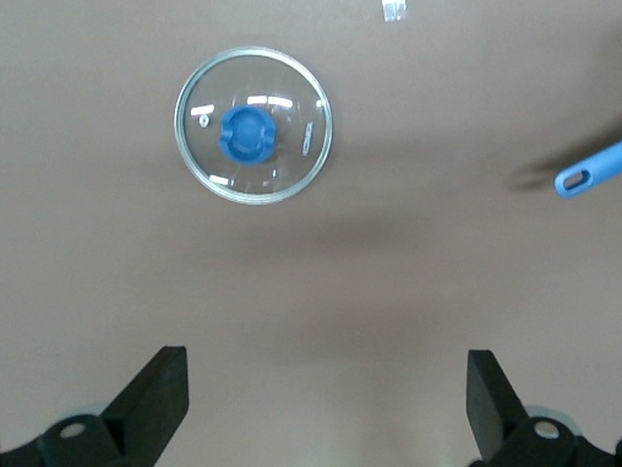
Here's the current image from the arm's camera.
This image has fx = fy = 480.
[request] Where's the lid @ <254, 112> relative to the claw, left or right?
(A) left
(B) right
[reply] A
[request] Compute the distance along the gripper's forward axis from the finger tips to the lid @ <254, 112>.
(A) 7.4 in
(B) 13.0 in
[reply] B
